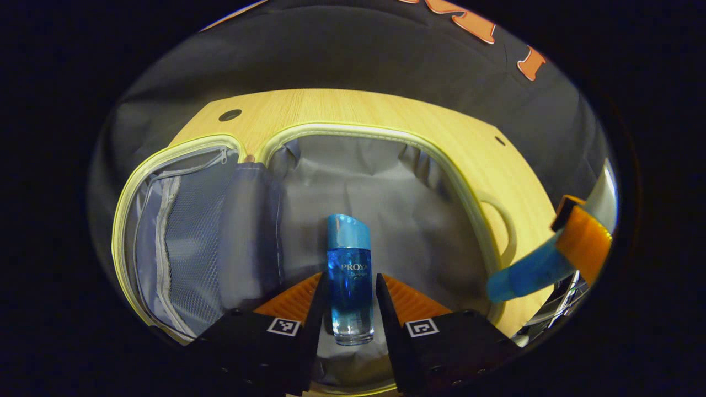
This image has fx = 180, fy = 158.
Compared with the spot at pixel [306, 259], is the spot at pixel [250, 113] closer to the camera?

No.

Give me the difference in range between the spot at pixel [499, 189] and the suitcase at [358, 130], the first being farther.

About 104 millimeters.

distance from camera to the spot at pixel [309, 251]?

About 194 millimeters.

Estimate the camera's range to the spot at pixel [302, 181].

About 241 millimeters.

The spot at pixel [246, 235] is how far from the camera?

About 132 millimeters.

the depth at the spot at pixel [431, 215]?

About 226 millimeters.

